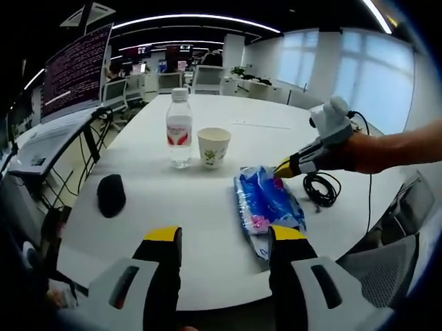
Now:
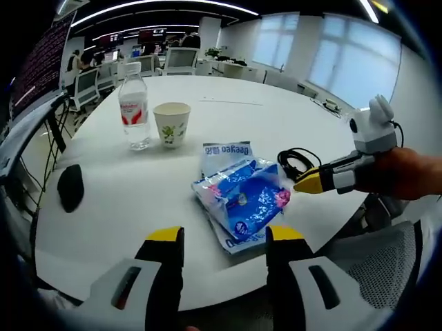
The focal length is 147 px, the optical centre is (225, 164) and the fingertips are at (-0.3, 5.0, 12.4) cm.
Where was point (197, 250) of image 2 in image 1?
[231, 260]
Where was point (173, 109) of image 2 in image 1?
[215, 135]
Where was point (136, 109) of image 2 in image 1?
[183, 132]
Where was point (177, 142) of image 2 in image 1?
[217, 164]
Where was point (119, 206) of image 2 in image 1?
[162, 217]
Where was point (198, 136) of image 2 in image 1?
[234, 159]
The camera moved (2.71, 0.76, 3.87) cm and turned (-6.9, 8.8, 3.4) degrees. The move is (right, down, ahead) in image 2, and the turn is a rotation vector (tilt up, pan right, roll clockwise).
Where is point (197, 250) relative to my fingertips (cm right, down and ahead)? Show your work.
In image 1: (231, 260)
Lens distortion: too large to triangulate
Depth ~ 15.8 cm
Right of the camera ~ -3.5 cm
Down from the camera ~ 10.8 cm
From the fingertips = (right, down, depth) - fingertips = (-3.5, 10.8, 15.8) - (-0.3, 5.0, 12.4) = (-3.2, 5.8, 3.4) cm
Between the fingers? no
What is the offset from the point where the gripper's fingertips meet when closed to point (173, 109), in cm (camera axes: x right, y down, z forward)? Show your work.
In image 1: (215, 135)
Lens distortion: too large to triangulate
Depth ~ 27.3 cm
Right of the camera ~ -10.8 cm
Down from the camera ~ -11.3 cm
From the fingertips = (right, down, depth) - fingertips = (-10.8, -11.3, 27.3) - (-0.3, 5.0, 12.4) = (-10.5, -16.3, 14.9) cm
Between the fingers? no
